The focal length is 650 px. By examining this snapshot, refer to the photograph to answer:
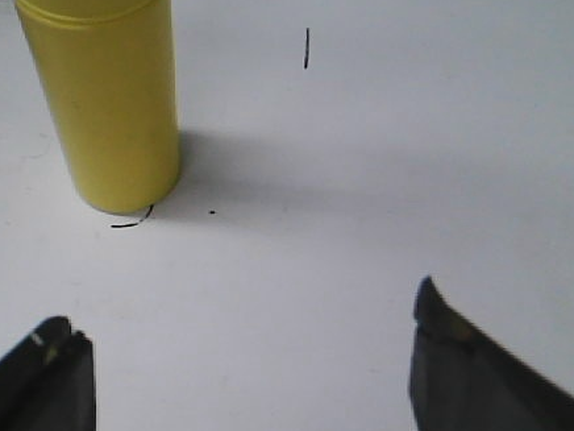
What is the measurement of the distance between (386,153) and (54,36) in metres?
0.221

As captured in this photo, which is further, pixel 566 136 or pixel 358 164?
pixel 566 136

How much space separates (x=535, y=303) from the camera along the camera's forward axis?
0.359m

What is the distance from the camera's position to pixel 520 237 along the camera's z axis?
379mm

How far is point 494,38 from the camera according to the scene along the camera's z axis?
460mm

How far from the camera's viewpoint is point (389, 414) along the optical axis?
32.0 cm

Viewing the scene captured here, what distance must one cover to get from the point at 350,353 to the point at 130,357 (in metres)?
0.109

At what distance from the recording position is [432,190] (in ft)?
1.278

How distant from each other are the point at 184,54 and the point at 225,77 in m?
0.033

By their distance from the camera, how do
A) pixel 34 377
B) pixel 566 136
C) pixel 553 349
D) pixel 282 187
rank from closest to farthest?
pixel 34 377 < pixel 553 349 < pixel 282 187 < pixel 566 136

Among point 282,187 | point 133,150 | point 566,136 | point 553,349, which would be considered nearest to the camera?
point 133,150

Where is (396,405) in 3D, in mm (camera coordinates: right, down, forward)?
(52, 90, 323)

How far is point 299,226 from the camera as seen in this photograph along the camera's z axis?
36.8 cm

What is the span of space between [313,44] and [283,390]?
0.774 ft

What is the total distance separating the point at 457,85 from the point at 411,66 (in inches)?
1.26

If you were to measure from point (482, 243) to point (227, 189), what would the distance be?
0.480ft

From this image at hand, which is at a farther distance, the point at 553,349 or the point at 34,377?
the point at 553,349

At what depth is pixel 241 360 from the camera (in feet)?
1.067

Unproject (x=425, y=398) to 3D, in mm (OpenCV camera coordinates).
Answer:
(23, 30, 111)

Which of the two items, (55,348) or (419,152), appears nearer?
(55,348)

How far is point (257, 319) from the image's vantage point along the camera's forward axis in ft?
1.105

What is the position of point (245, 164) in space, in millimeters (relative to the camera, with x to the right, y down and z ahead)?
(-25, -31, 386)

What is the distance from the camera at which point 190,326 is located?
33.1 centimetres
